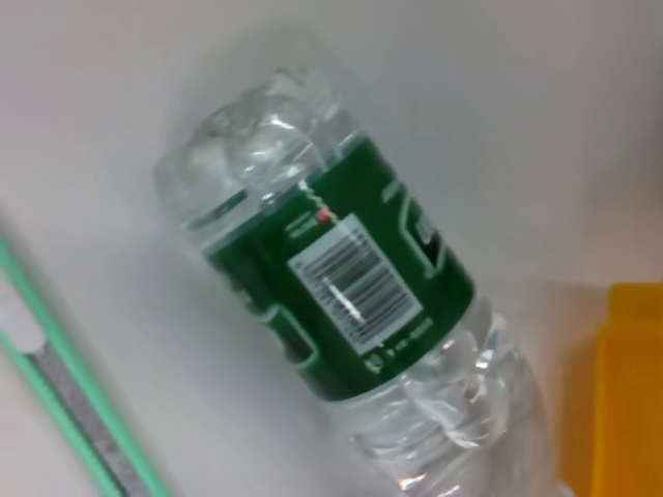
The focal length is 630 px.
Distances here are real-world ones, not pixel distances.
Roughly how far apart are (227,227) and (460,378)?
7.9cm

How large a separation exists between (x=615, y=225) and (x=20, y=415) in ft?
0.744

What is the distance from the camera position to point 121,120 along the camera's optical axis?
0.197 metres

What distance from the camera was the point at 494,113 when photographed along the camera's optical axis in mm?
241

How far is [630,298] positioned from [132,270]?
16.0 cm

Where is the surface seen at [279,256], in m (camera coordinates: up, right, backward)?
(-0.002, -0.016, -0.166)

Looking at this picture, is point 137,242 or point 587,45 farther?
point 587,45

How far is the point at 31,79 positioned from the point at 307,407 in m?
0.135

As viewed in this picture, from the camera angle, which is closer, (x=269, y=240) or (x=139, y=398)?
(x=269, y=240)

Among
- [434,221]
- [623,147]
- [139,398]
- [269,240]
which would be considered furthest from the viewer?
[623,147]

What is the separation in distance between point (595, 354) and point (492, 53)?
0.125 m

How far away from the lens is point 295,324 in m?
0.174

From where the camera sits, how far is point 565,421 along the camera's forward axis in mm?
247

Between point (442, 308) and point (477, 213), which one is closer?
point (442, 308)

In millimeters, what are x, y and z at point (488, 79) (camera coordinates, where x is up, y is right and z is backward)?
(65, 57, -241)

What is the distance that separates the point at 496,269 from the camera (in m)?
0.240

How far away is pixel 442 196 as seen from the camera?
23.3 centimetres

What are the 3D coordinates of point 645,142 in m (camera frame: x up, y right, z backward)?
(0.045, 0.129, -0.265)

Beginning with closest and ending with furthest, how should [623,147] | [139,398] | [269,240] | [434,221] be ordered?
[269,240], [139,398], [434,221], [623,147]

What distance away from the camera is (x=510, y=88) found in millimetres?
244

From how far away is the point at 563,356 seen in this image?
0.248 metres

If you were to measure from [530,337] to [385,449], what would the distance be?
0.087 m

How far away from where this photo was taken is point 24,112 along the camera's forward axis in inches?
7.41
